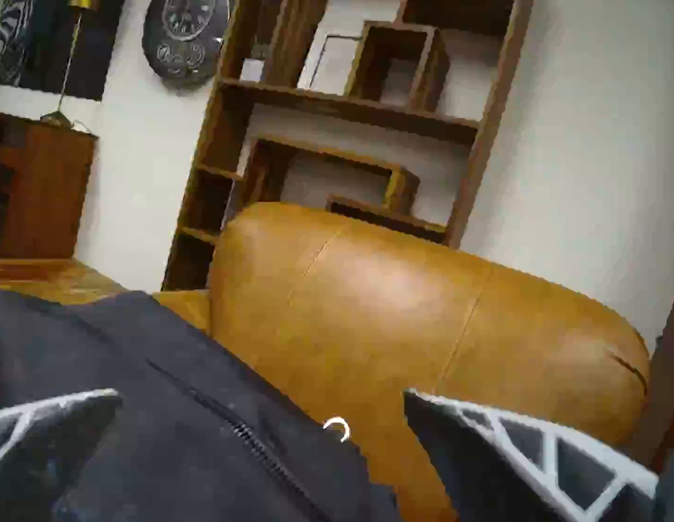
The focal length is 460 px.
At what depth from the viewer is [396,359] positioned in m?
0.72

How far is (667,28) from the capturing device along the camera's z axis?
1.50 metres

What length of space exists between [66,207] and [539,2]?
257.6 cm

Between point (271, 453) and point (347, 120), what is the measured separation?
1821 mm

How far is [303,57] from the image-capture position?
1956mm

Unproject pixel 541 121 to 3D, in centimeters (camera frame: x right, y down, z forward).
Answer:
(74.0, -50.0, 167.6)

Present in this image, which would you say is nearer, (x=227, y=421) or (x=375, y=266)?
(x=227, y=421)

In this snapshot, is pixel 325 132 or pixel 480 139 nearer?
pixel 480 139

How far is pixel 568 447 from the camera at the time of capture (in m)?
0.08

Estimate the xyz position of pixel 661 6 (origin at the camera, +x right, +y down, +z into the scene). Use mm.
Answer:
(1168, -892, 1501)

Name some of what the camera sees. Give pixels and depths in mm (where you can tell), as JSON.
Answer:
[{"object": "zipper", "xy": [268, 468], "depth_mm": 273}, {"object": "small metal ring", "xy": [337, 422]}]

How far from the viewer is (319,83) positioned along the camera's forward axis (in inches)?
76.65

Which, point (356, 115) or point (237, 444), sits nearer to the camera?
point (237, 444)

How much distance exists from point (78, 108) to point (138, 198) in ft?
2.70

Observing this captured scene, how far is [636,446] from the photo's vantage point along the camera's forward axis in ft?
4.29

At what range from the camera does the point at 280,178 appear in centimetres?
203.0

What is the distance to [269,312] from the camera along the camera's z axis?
0.81 m

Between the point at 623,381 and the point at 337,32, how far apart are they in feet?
5.72
